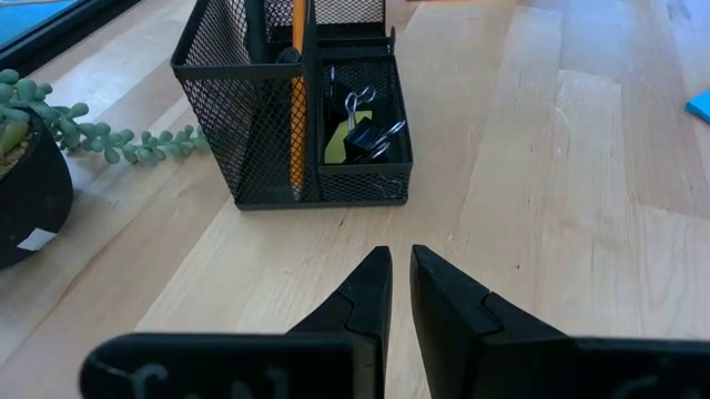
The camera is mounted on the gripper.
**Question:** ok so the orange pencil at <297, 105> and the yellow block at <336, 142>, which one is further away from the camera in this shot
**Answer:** The yellow block sits farther back.

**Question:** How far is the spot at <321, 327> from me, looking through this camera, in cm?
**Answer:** Approximately 6.1 centimetres.

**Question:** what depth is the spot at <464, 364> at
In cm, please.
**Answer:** Roughly 6.0 centimetres from the viewpoint.

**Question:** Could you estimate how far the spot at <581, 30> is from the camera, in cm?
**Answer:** Its depth is about 33.8 centimetres.

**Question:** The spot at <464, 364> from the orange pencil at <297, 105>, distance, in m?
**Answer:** I get 0.136 metres.

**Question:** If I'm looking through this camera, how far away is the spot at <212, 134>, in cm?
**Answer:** Close to 17.3 centimetres.

